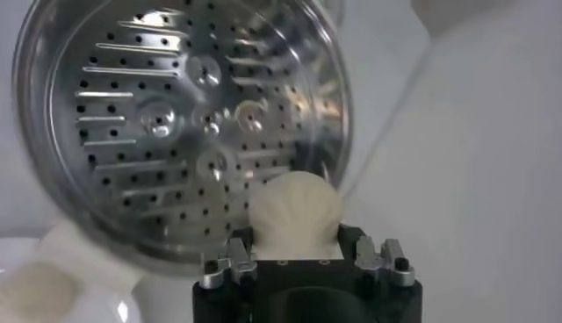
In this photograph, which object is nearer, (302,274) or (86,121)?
(302,274)

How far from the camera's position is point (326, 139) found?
13.94 inches

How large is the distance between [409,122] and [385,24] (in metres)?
0.233

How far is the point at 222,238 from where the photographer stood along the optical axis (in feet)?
1.087

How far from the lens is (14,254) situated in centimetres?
34.4

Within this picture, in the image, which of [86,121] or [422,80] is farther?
[422,80]

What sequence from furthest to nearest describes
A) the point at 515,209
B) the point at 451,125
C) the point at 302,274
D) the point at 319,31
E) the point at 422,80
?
the point at 422,80
the point at 451,125
the point at 515,209
the point at 319,31
the point at 302,274

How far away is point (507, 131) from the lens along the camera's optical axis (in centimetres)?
43.7

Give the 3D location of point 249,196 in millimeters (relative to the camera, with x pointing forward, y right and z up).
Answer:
(345, -40, -35)

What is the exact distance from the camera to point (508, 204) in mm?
373

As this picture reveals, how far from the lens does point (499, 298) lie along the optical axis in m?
0.318

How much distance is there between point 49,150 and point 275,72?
24.2 centimetres

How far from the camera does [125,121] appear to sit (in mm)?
282

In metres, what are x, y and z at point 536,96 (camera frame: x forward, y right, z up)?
(0.439, 0.388, 0.107)

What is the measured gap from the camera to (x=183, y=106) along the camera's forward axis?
1.009 ft

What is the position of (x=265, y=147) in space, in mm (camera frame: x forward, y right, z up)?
(352, -21, 23)

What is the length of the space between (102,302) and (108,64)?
1.034 feet

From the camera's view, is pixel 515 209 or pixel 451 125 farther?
pixel 451 125

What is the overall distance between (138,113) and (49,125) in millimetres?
72

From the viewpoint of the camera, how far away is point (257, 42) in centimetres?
34.8

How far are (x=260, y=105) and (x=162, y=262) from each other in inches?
7.88

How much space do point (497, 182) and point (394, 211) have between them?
0.155 metres

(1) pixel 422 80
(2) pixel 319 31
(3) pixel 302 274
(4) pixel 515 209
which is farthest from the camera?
(1) pixel 422 80
